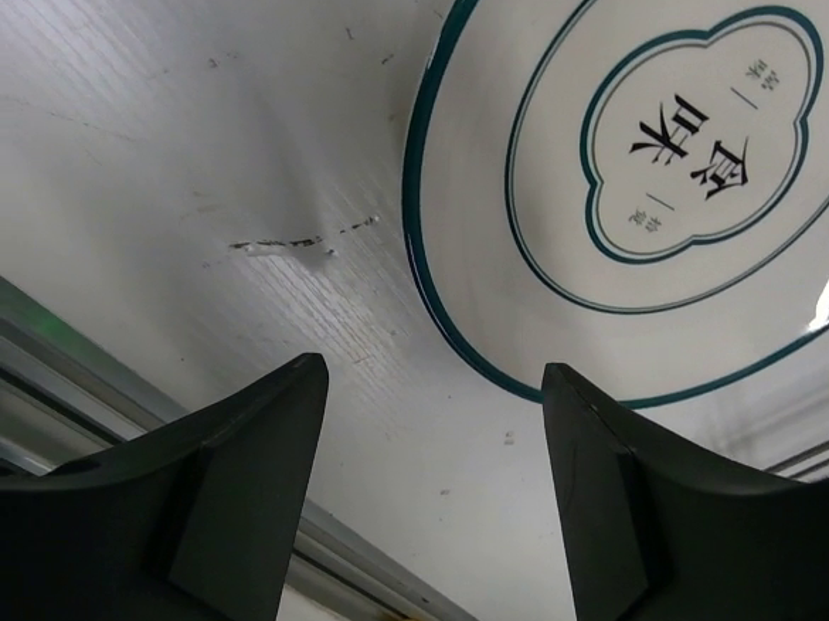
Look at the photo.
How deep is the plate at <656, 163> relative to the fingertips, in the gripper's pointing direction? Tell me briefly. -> About 0.051 m along the axis.
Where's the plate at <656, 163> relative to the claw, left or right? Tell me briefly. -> Easy: right.
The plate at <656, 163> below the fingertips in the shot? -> No.
